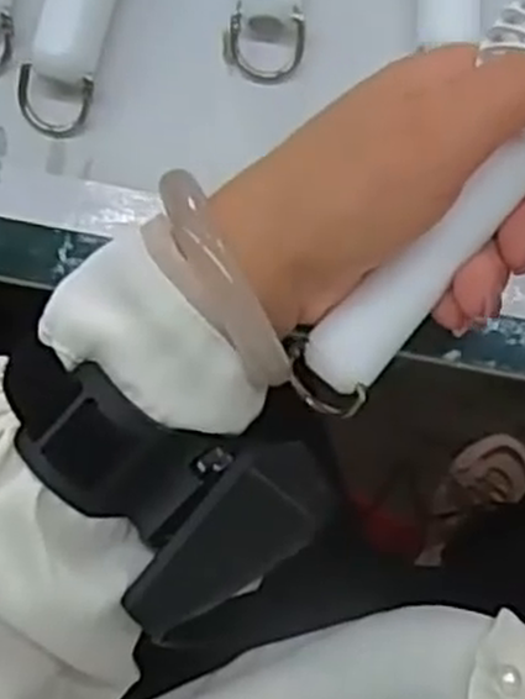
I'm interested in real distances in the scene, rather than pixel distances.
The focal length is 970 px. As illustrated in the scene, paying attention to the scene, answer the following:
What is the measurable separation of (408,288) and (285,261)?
4.9 cm

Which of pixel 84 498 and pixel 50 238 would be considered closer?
pixel 84 498

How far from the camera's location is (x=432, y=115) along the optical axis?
0.832ft

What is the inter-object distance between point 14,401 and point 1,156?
13.9 centimetres

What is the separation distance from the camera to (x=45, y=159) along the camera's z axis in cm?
38.8

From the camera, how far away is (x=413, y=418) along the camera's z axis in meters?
1.023

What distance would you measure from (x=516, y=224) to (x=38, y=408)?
6.02 inches

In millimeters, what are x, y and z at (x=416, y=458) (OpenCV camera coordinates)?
(165, 116, 1026)

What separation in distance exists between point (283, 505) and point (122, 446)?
4.9 cm

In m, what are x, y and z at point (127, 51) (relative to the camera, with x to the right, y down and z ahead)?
(-0.053, -0.119, 0.388)

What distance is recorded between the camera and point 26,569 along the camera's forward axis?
282mm

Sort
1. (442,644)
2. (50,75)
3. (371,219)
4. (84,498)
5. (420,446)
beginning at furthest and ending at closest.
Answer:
(420,446) > (50,75) > (442,644) > (84,498) > (371,219)

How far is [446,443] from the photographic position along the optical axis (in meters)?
1.040

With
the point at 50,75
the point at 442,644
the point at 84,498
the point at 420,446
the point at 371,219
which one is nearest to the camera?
the point at 371,219

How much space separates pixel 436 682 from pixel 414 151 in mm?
162

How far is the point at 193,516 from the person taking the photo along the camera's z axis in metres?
0.288

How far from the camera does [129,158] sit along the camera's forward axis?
391mm

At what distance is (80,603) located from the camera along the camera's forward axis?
29.3 cm

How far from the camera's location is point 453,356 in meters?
0.366

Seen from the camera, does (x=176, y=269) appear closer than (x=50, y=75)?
Yes

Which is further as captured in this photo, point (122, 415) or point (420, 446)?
point (420, 446)

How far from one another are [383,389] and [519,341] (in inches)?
25.69

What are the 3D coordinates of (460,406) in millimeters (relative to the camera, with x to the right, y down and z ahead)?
(217, 63, 1049)
